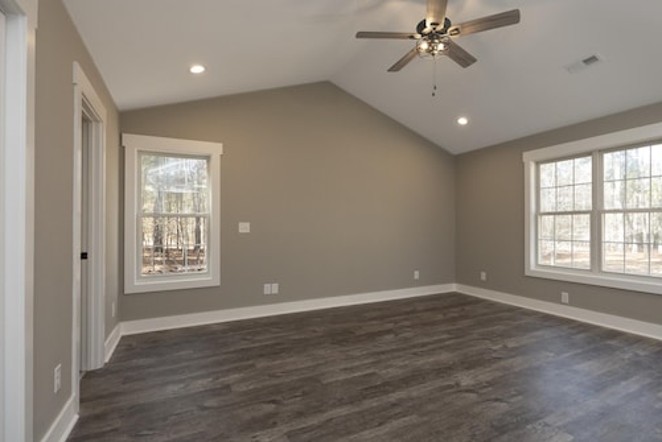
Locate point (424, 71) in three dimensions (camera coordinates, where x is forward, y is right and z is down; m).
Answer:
(4.26, 1.14, -1.79)

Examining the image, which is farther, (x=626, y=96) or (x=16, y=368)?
(x=626, y=96)

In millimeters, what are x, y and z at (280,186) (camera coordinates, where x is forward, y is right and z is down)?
(4913, -628, -459)

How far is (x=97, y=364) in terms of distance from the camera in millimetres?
3226

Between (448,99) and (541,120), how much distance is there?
3.93 ft

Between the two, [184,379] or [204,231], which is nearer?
[184,379]

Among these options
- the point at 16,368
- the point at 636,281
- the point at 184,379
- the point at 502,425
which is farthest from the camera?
the point at 636,281

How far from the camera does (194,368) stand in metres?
3.19

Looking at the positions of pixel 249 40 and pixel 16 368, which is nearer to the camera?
pixel 16 368

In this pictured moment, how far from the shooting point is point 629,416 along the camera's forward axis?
215 cm

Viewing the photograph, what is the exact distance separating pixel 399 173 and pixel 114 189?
3.71 m

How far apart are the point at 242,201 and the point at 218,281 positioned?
1.00m

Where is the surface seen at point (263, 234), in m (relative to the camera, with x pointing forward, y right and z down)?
(4.83, -0.83, 0.16)

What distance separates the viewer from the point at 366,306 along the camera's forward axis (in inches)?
204

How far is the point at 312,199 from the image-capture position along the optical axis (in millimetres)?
5101

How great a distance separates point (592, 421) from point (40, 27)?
11.9 feet

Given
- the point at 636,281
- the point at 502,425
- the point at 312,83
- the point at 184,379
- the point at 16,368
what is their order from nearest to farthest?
the point at 16,368 → the point at 502,425 → the point at 184,379 → the point at 636,281 → the point at 312,83

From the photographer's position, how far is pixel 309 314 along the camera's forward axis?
15.9 feet

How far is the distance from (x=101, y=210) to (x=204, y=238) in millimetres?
1519

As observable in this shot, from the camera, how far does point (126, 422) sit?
2375mm

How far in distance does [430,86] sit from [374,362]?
332cm

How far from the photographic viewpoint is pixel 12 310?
1.67 meters

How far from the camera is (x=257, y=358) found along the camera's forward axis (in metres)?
3.38
